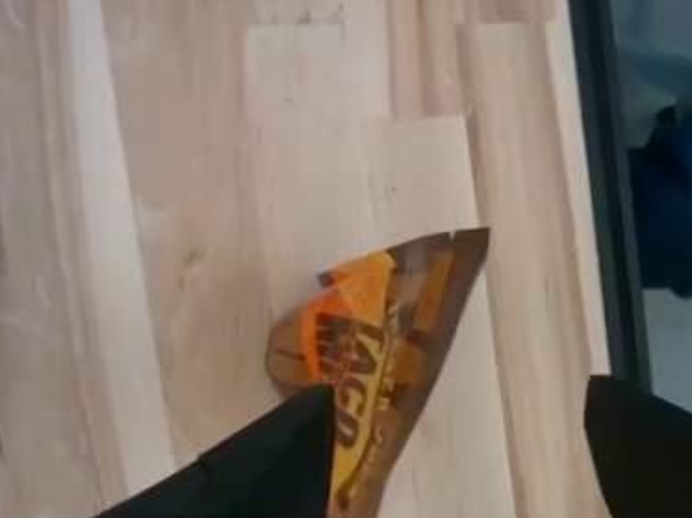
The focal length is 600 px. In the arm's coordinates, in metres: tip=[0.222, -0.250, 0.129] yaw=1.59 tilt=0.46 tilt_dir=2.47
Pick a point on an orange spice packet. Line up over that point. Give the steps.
Orange spice packet: pixel (368, 366)
Going straight down, the gripper lands at: (419, 393)
Error right in the image ≈ -0.004 m
Error up in the image ≈ 0.003 m
Image right, in the arm's axes = (cos(yaw), sin(yaw)) = (cos(1.59), sin(1.59)) = (-0.019, 1.000)
Image up, in the arm's axes = (-sin(yaw), cos(yaw)) = (-1.000, -0.019)
Move = error right × image right + error up × image up = -0.004 × (-0.019, 1.000) + 0.003 × (-1.000, -0.019) = (-0.003, -0.004) m
New position = tip + move = (0.222, -0.250) + (-0.003, -0.004) = (0.219, -0.254) m
Length of the move = √((-0.003)² + (-0.004)²) = 0.005 m
Lined up before moving (within 0.02 m)? 0.005 < 0.02, so yes
